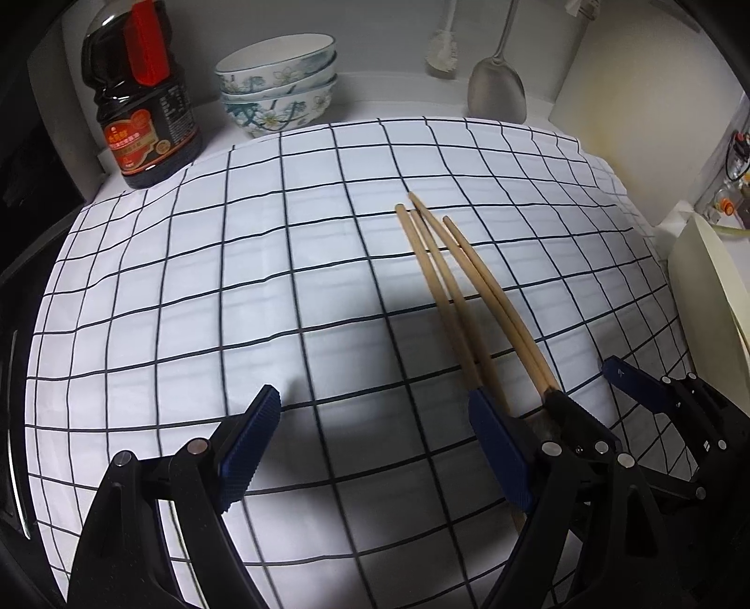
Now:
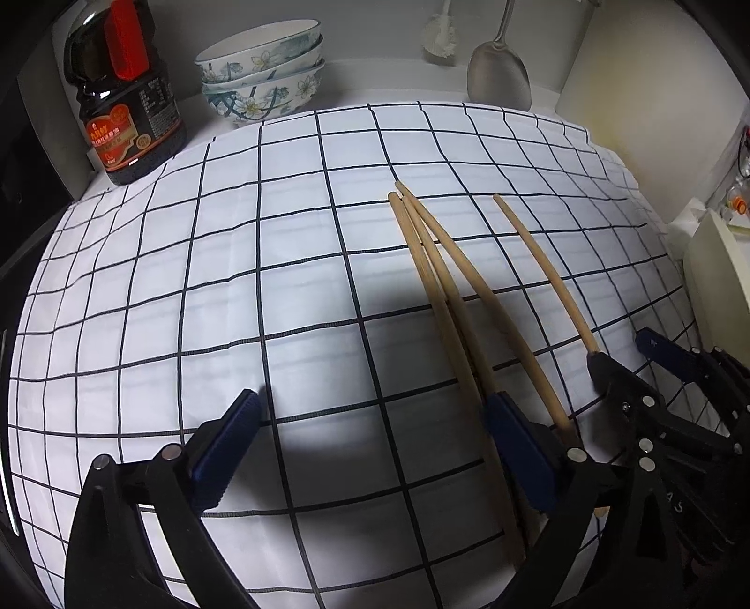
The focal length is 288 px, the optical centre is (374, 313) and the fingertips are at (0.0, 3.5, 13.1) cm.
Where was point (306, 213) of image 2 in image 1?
[331, 221]
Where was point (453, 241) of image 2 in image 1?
[459, 247]
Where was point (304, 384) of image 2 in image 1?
[339, 370]
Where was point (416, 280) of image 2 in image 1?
[424, 283]
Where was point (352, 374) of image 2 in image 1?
[379, 361]
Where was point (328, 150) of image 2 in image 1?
[346, 163]
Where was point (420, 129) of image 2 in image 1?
[427, 144]
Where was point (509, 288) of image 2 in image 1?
[508, 288]
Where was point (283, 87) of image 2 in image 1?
[301, 101]
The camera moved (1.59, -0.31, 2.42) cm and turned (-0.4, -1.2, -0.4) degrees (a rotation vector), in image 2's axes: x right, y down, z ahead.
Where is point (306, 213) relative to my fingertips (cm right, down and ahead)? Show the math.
Same point in image 1: (331, 221)
Lens distortion: small
Without the rotation = (331, 221) rotated by (0.4, 1.2, 0.4) degrees = (338, 219)
Disparity in x = 338 − 306 = 32 px
Pixels from centre = 338 − 374 = -36 px
Depth = (focal length × move right − pixels from centre × move ahead) / disparity = (288 × 1.59 − (-36) × 2.42) / 32 = (457.92 − (-87.12)) / 32 = 545.04 / 32 = 17.0 cm
Right of the camera ≈ -4.3 cm
Down from the camera ≈ -6.3 cm
From the fingertips = (right, down, depth) − fingertips = (-4.3, -6.3, 17.0) − (0.0, 3.5, 13.1) = (-4.3, -9.8, 3.9) cm
If I closed now, would that point be between the fingertips? no
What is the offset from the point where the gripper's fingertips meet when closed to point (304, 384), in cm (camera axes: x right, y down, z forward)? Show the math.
Same point in image 1: (339, 370)
Lens distortion: small
Without the rotation = (339, 370) rotated by (0.4, 1.2, 0.4) degrees = (345, 368)
Disparity in x = 345 − 304 = 41 px
Pixels from centre = 345 − 374 = -29 px
Depth = (focal length × move right − pixels from centre × move ahead) / disparity = (288 × 1.59 − (-29) × 2.42) / 41 = (457.92 − (-70.18)) / 41 = 528.1 / 41 = 12.9 cm
Right of the camera ≈ -3.3 cm
Down from the camera ≈ 3.3 cm
From the fingertips = (right, down, depth) − fingertips = (-3.3, 3.3, 12.9) − (0.0, 3.5, 13.1) = (-3.3, -0.2, -0.2) cm
If I closed now, would that point be between the fingertips? maybe
